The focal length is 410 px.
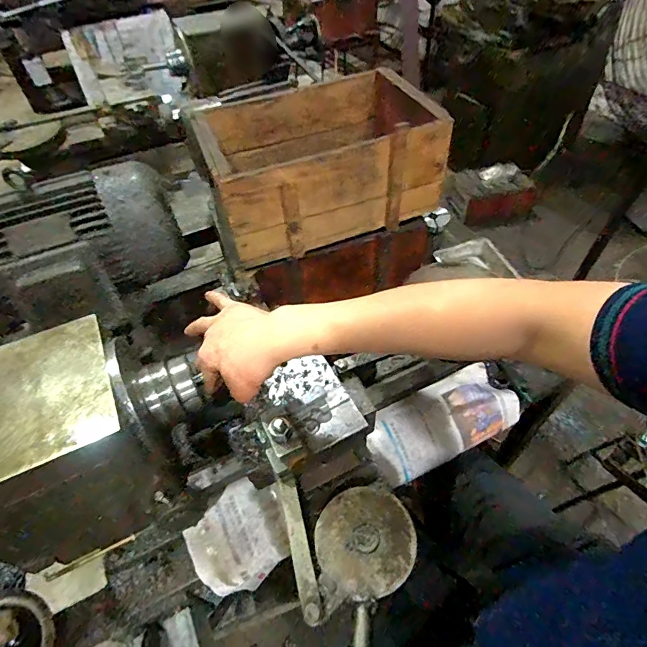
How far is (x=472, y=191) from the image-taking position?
7.137 feet

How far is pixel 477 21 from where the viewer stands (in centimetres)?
230.8

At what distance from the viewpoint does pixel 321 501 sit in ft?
1.487

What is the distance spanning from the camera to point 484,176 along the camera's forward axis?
2.185m

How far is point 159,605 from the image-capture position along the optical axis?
20.95 inches

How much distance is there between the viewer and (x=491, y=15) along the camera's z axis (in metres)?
2.165

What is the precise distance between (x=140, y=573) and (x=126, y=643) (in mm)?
92

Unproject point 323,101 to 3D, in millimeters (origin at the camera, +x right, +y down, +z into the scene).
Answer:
(1, -393, 747)

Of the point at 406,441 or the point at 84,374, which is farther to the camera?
the point at 406,441

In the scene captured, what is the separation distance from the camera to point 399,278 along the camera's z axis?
30.33 inches

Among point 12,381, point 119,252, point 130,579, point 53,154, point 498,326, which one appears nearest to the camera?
point 498,326

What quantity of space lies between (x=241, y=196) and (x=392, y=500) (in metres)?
0.430

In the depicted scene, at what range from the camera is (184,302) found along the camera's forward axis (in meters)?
0.896

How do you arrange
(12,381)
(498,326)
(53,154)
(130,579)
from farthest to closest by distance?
(53,154) → (130,579) → (12,381) → (498,326)

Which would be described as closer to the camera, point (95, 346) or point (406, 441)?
point (95, 346)

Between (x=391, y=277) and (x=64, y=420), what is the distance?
56.5 centimetres

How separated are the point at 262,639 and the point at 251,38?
5.193 ft

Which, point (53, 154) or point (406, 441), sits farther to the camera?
point (53, 154)

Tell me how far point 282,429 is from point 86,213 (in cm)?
47.4

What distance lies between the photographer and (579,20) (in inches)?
68.32

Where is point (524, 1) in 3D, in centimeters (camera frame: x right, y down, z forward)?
(88.4, -140.9, 185.2)

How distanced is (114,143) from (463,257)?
1.020m

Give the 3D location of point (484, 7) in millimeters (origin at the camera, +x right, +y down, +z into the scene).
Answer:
(849, -1652, 2214)
